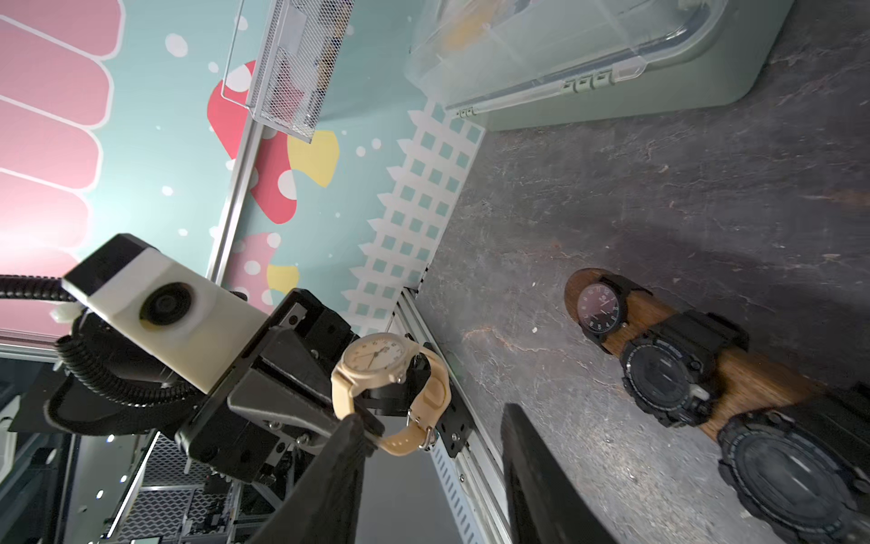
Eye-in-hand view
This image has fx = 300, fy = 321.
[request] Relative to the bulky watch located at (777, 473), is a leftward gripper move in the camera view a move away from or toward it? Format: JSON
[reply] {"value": "away from"}
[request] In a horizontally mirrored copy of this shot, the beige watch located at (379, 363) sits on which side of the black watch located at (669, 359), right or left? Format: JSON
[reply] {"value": "right"}
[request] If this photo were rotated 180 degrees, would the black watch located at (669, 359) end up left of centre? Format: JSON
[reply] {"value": "yes"}
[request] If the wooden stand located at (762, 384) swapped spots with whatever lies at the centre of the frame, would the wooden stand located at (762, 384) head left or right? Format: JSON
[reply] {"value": "left"}
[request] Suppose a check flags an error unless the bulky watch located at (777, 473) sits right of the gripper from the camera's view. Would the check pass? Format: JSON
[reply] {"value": "yes"}
